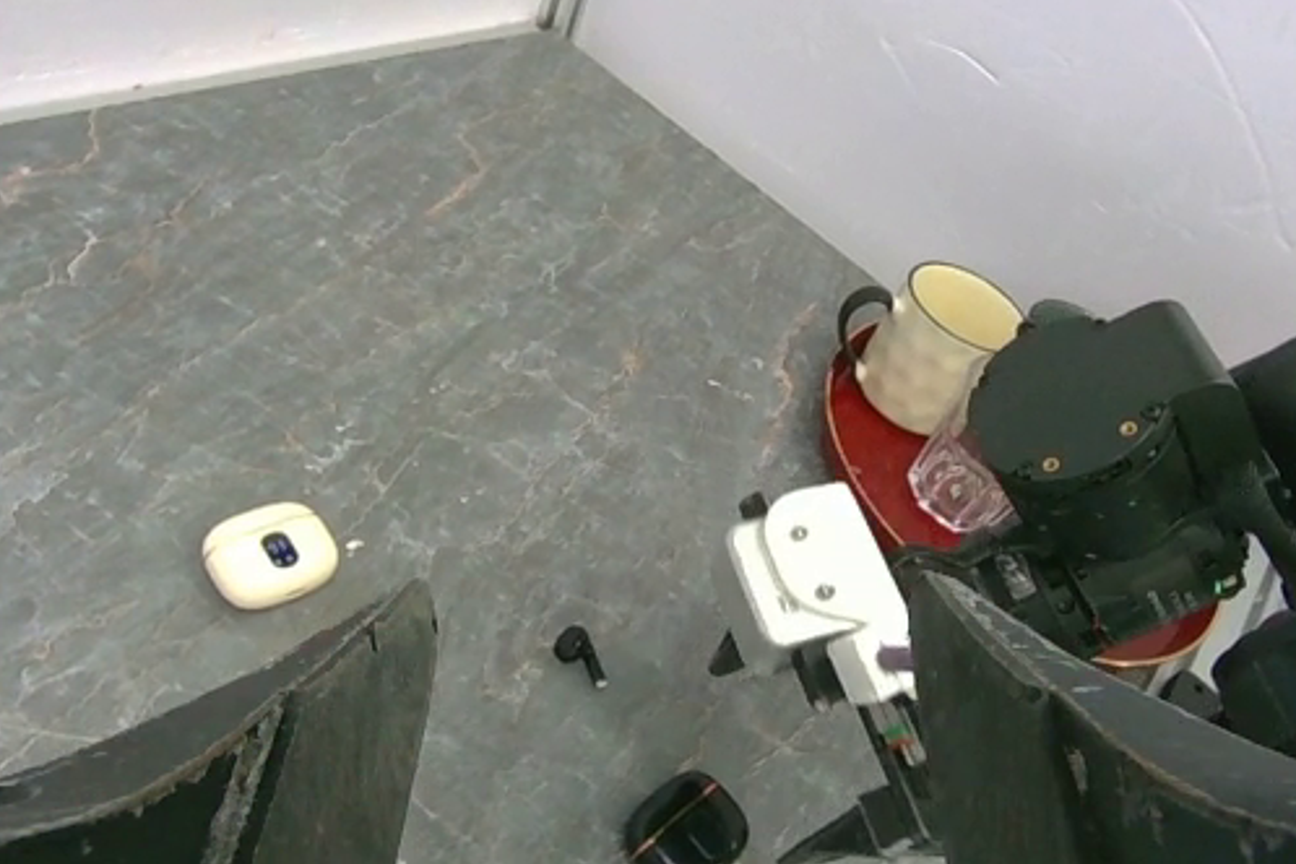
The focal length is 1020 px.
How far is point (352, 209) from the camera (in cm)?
64.7
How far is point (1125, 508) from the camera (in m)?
0.286
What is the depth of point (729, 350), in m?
0.693
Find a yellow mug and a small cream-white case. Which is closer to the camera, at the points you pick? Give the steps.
Yellow mug: pixel (948, 318), depth ≈ 66.4 cm
Small cream-white case: pixel (271, 553), depth ≈ 44.2 cm
Depths: 44.2 < 66.4
Answer: small cream-white case
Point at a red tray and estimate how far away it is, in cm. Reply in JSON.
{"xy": [867, 448], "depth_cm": 67.5}
